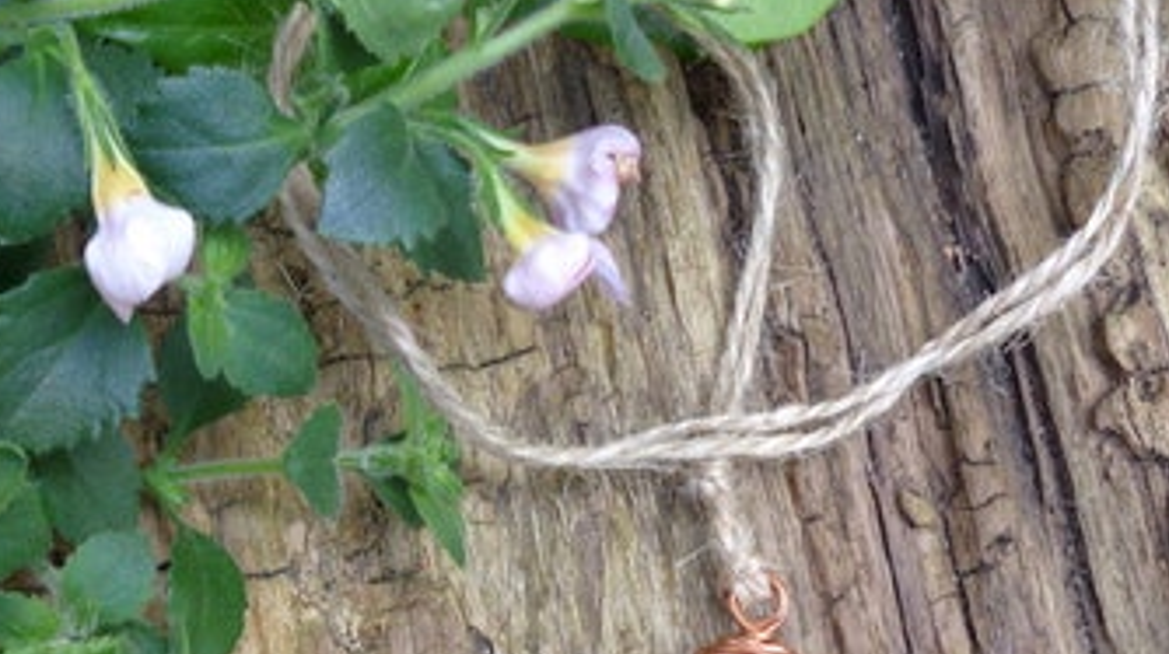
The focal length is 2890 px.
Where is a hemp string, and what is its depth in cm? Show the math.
Position in the image: (740, 351)
Edges: (453, 428), (1160, 85)
Size in pixels = √((1160 − 453)² + (428 − 85)²) = 786 px
Actual size ≈ 8.2 cm
Distance from the camera = focal length × actual size / size in pixels = 2890 × 8.2 / 786 = 30.2 cm
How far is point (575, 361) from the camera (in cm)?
30.9
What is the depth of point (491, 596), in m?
0.304
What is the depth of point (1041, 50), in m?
0.317
